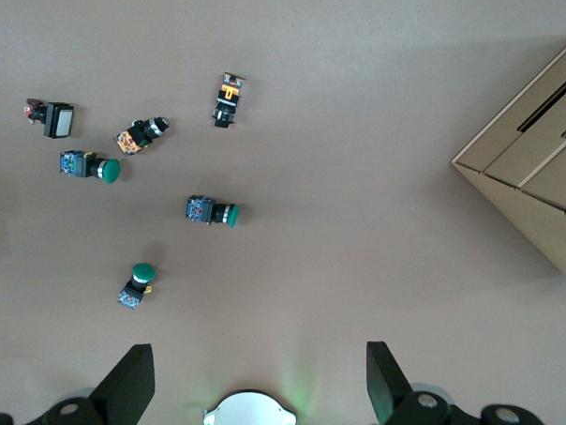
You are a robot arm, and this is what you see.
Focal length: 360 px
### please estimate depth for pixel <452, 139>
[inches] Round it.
about 22 inches

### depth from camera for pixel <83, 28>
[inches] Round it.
about 20 inches

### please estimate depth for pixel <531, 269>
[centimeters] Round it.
about 64 centimeters

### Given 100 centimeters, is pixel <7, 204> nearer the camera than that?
yes

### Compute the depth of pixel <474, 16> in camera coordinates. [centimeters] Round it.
about 51 centimeters

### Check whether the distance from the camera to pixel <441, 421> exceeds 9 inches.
no

